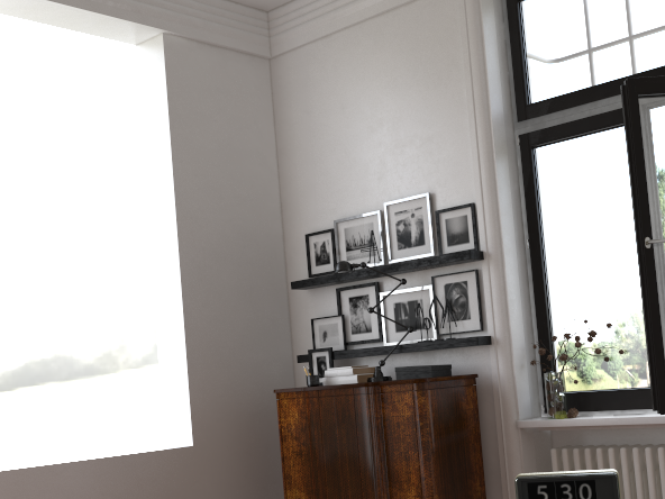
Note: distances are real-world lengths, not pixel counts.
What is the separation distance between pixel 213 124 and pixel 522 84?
2118mm

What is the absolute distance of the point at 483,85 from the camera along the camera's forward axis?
247 inches

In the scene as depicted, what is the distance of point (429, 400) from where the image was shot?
5739 millimetres

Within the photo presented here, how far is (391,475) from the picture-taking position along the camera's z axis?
581 cm

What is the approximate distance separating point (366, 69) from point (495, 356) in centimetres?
219

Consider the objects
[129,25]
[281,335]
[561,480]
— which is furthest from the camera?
[281,335]

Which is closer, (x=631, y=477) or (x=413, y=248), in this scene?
(x=631, y=477)

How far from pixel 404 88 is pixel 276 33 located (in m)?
1.29

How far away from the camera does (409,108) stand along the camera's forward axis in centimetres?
666

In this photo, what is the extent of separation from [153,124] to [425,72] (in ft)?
6.09

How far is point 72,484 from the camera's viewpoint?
5.71m

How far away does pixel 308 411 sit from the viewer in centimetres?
620

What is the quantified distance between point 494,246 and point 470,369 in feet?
2.56

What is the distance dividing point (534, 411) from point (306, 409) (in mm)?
1413

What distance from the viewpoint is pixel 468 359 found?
6257 millimetres

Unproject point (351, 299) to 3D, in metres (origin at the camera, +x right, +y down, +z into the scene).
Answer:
(0.13, 0.35, 6.88)

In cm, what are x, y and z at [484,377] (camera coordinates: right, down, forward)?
(94, 79, 617)

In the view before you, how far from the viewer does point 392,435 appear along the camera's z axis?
5818 mm

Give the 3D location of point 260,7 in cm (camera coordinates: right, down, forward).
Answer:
(-53, -177, 744)

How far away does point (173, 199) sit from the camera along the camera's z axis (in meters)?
6.65

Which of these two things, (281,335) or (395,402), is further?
(281,335)

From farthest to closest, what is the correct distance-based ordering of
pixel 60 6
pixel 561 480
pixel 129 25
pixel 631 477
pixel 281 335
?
pixel 281 335
pixel 129 25
pixel 60 6
pixel 631 477
pixel 561 480

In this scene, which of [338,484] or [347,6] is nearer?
[338,484]
